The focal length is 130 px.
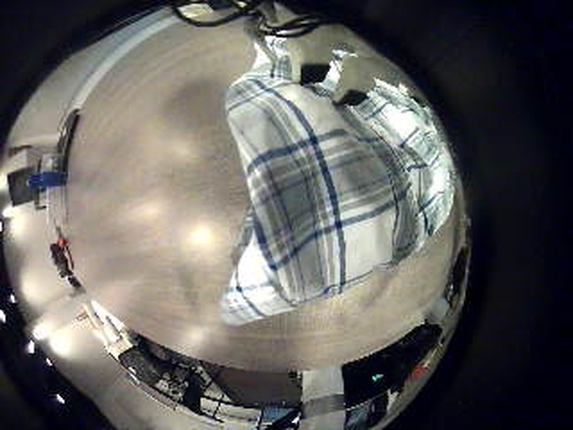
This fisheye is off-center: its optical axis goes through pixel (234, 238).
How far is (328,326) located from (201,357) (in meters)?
0.226

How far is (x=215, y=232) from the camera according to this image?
0.126 meters

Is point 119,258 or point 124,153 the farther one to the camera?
point 119,258

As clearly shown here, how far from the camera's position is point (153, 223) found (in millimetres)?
148

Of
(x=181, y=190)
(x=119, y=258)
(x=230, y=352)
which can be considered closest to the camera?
(x=181, y=190)

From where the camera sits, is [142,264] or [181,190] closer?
[181,190]

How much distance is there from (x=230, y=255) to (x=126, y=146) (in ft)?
0.720

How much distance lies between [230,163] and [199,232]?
0.070 meters

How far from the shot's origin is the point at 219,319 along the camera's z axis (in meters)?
0.153

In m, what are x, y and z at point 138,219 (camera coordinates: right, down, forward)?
(-0.126, -0.025, 0.155)

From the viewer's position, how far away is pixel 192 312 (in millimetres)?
164

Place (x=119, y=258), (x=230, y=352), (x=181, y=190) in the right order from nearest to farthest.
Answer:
1. (x=181, y=190)
2. (x=230, y=352)
3. (x=119, y=258)

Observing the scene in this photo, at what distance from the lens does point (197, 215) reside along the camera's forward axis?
0.418ft

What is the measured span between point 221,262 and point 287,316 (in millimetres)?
92

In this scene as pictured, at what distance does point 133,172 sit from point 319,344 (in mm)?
332

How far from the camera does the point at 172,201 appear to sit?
0.132 meters

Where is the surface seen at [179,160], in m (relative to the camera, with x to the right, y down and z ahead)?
(-0.054, -0.080, 0.119)

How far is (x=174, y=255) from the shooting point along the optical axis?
5.83 inches

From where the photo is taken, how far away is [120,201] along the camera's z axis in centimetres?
16.1

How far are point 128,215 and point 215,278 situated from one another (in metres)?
0.155

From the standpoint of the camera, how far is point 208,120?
101mm

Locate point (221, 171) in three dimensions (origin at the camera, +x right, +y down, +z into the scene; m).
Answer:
(-0.011, -0.060, 0.111)

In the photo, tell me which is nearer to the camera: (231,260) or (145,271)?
(231,260)
